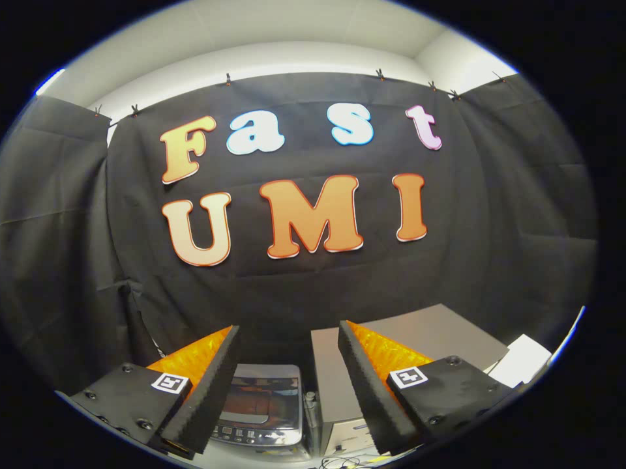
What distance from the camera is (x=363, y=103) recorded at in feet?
2.57

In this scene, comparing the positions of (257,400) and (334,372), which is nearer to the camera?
(334,372)

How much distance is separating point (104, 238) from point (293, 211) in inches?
32.93

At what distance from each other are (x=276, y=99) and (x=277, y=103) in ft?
0.10

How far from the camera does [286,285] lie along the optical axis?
779mm

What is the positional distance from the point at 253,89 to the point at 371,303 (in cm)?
120.0

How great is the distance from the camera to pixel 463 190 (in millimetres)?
809

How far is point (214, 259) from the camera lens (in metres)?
0.76

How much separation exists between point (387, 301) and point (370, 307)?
0.08 m

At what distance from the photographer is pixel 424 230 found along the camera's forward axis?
0.80 m

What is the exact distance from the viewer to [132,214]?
0.71 metres

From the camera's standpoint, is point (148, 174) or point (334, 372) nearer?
point (334, 372)

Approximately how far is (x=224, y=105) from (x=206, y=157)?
31.8 cm

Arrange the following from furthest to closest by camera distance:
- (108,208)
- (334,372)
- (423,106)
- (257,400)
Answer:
(423,106)
(108,208)
(257,400)
(334,372)

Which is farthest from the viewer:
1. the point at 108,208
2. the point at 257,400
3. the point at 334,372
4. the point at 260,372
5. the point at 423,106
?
the point at 423,106

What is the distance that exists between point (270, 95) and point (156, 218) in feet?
2.65

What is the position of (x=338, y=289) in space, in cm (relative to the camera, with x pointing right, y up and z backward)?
(10.0, -24.0, -79.3)

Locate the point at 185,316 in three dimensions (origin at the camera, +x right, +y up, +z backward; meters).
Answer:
(-0.568, -0.429, -0.775)

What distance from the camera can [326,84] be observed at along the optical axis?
771 mm

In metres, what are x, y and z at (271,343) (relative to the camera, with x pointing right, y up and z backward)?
(-0.165, -0.535, -0.790)

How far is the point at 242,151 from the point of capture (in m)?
0.75

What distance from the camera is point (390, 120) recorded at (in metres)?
0.79
